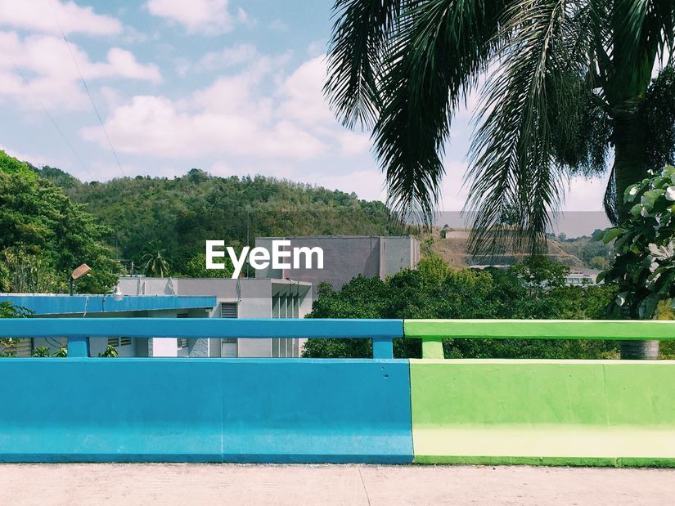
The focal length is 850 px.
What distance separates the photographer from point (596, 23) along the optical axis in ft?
32.0

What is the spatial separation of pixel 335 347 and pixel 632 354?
7.85m

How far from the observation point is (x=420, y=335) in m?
6.39

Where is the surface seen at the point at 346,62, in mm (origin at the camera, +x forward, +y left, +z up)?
(11754, -125, 2622)

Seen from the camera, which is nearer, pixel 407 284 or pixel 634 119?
pixel 634 119

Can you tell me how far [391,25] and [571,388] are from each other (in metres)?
6.82

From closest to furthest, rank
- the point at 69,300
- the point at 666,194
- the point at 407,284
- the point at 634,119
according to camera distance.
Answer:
the point at 666,194, the point at 634,119, the point at 407,284, the point at 69,300

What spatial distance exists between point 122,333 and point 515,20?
5.79m

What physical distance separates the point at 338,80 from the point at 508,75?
2.98m

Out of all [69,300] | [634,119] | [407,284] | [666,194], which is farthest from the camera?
[69,300]

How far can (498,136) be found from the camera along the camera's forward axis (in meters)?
9.66

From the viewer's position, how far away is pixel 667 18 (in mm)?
9430

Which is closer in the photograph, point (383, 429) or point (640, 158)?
point (383, 429)

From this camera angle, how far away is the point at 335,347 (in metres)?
17.0

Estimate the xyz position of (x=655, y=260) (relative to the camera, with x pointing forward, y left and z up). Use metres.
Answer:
(9.46, -3.52, -0.08)

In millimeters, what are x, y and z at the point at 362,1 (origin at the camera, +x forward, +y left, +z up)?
(11568, -333, 3411)

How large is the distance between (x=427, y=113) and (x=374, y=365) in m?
5.31

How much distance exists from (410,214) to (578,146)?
354 centimetres

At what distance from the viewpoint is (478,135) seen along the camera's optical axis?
9.86m

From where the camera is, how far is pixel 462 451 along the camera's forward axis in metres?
6.39

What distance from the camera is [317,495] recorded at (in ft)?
18.1

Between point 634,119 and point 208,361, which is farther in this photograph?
point 634,119

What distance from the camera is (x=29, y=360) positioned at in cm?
645
